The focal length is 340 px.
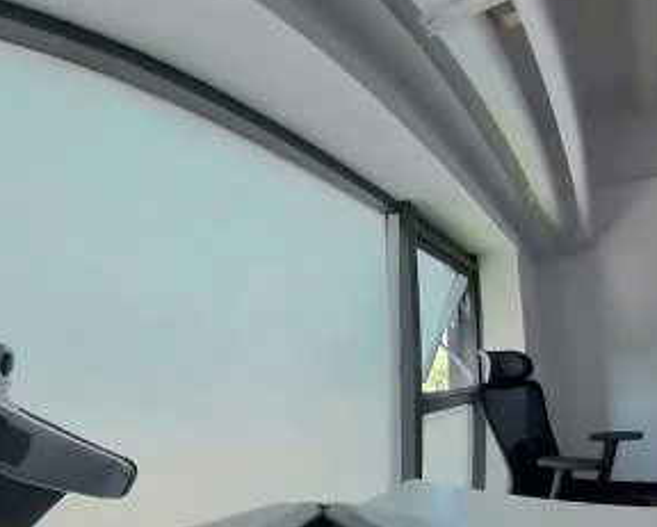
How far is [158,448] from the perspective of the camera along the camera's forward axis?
2.159 feet

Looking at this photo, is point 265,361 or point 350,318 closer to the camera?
point 265,361

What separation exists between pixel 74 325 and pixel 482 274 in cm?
207.1

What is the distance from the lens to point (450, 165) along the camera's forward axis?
50.69 inches

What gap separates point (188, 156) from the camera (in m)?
0.882

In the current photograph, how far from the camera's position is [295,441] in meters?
0.941

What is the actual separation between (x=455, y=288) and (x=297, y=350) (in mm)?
1405

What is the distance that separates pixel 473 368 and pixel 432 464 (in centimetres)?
66.9

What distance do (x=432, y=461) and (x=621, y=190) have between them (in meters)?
2.600

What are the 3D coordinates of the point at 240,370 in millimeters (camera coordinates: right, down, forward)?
(-235, 281, 866)

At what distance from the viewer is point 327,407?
1.063 m

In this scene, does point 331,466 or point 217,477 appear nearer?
point 217,477

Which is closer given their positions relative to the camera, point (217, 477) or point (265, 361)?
point (217, 477)

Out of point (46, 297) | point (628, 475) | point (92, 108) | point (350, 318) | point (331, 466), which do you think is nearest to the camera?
point (46, 297)

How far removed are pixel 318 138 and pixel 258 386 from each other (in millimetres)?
788

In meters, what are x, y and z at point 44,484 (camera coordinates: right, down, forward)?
(-0.150, 0.108, 0.124)

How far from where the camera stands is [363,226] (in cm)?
140.3

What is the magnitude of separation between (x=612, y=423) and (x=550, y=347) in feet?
2.468

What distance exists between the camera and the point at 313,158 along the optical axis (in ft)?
3.725

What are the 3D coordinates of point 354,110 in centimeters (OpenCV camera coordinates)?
(7.5, -44.6, 98.8)

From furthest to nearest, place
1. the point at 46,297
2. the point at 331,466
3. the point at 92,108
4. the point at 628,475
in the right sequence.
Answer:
the point at 628,475, the point at 331,466, the point at 92,108, the point at 46,297

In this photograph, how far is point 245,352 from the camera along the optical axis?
888 mm

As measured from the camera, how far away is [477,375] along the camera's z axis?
190.8 centimetres
